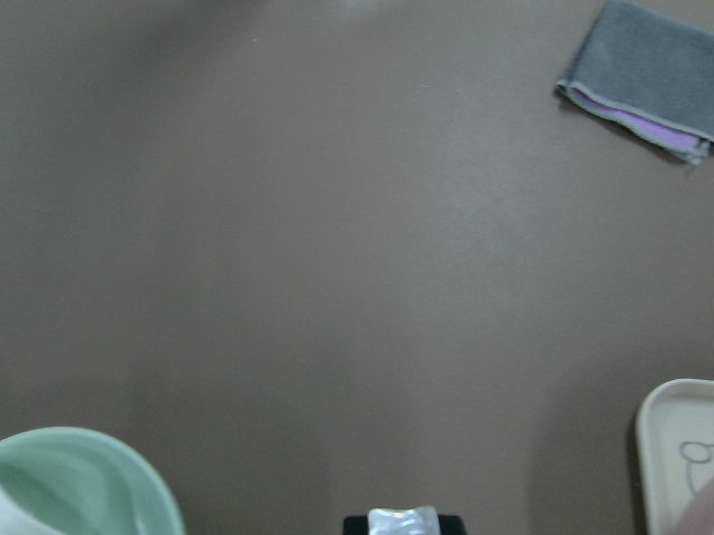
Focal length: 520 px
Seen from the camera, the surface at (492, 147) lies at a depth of 39.3 centimetres.
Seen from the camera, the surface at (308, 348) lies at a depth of 33.0 centimetres.
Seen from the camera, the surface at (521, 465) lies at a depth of 30.6 centimetres.
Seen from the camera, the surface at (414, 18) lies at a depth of 44.2 centimetres.
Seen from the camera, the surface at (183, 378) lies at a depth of 32.1 centimetres.
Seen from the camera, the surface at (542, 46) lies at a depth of 43.2 centimetres.
